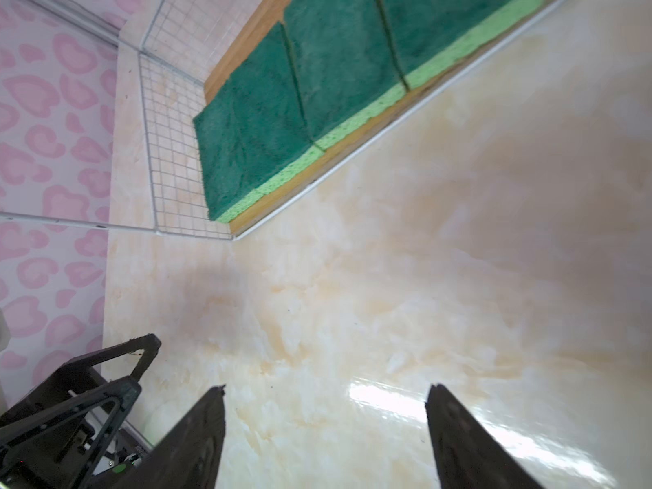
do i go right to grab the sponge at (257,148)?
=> No
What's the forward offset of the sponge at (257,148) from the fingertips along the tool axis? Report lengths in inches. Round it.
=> About 7 inches.
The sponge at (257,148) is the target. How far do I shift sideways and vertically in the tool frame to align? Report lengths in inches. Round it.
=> 2 inches to the left, then 2 inches up.
